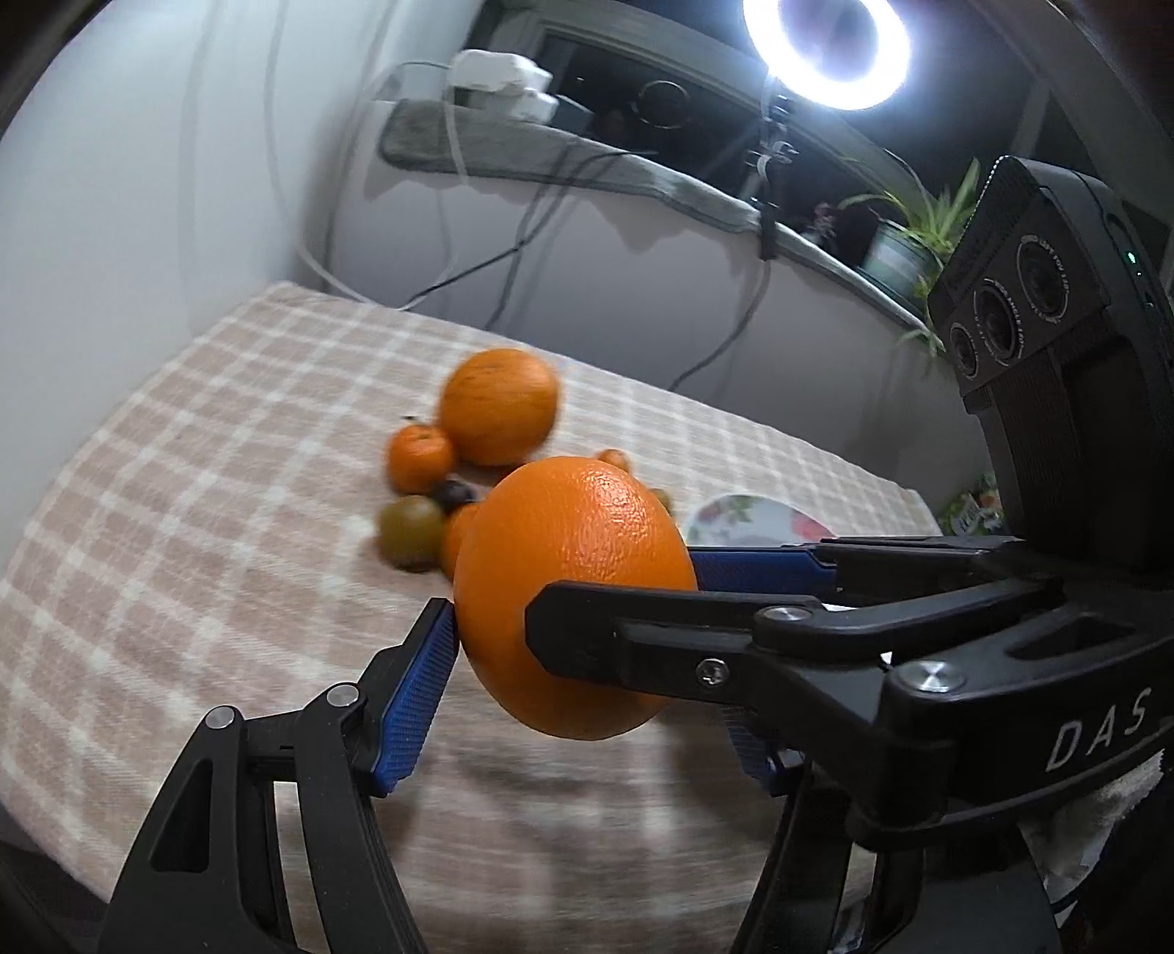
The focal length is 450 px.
Moving the potted plant the greatest distance sideways to touch a side border, which border, right or left, would it touch? left
Rotate the picture so its right edge becomes the top. Is the big orange at x=499, y=402 now below or above the potted plant? below
Printing this photo line by line beginning at the top, would the big orange at x=499, y=402 start printing earlier than the potted plant? no
If I tell someone to run a cable straight from the camera to one object, which needs less cable, the potted plant or the big orange at x=499, y=402? the big orange
If you ran a tape measure from the lens to each object, which of the potted plant or the big orange at x=499, y=402 would give the smaller reading? the big orange
